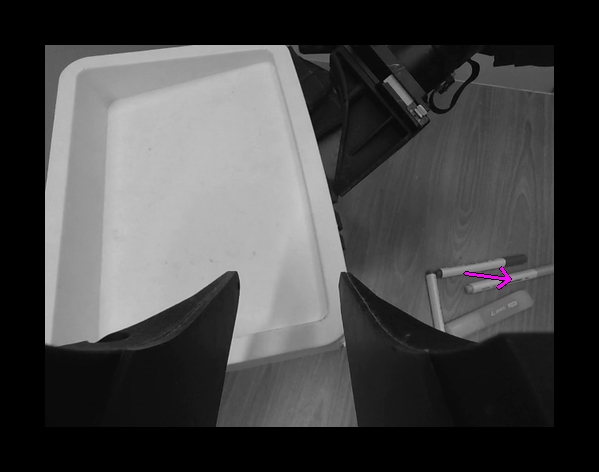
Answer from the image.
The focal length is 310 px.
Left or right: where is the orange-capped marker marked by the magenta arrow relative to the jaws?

Right

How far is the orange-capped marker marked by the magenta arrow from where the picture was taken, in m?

0.413 m

